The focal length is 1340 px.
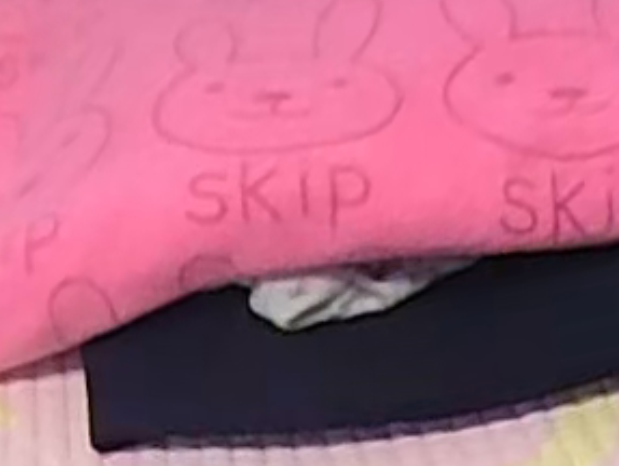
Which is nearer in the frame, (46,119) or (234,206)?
(234,206)

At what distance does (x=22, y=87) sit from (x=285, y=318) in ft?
0.545

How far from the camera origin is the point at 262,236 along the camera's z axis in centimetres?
42.1

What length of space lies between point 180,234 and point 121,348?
0.048 meters

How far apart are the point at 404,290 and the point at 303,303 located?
0.116ft

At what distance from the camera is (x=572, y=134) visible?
43.4cm

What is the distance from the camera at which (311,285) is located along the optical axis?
1.434 feet

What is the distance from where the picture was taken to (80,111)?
0.484 m

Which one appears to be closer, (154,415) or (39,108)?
(154,415)

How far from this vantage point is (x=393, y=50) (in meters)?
0.470

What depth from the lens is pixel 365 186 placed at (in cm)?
41.8

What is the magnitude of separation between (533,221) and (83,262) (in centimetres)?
14.4

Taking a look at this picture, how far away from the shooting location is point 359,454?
16.80 inches

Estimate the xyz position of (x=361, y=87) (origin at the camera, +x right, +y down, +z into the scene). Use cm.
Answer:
(1.7, -4.9, 45.3)

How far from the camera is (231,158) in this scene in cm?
43.1

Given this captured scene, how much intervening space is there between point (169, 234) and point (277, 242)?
1.34 inches

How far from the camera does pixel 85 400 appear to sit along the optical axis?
1.456 feet

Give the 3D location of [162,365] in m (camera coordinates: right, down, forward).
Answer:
(-0.048, 0.043, 0.437)

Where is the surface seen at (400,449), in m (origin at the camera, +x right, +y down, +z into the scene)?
(0.029, 0.069, 0.424)

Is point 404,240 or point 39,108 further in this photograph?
point 39,108

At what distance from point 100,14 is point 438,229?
0.625ft
